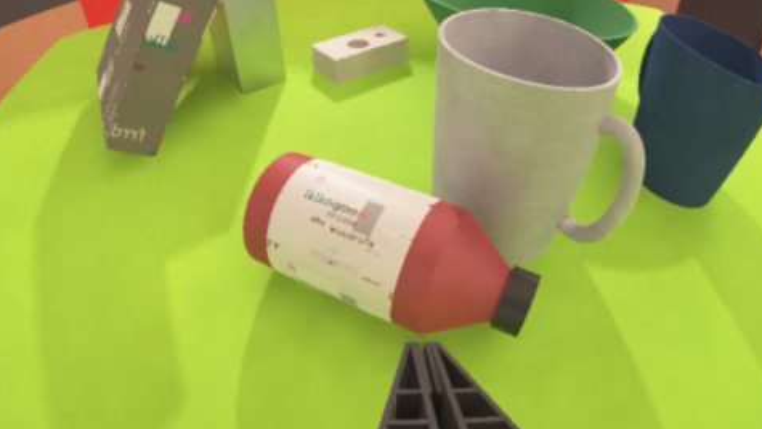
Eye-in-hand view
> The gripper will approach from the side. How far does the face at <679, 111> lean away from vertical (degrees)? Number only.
5
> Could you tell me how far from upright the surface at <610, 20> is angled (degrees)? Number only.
30
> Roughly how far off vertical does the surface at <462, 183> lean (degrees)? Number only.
2
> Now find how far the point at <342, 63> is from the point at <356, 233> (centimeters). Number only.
23.0
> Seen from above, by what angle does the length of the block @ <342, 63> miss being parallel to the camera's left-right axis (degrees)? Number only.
36
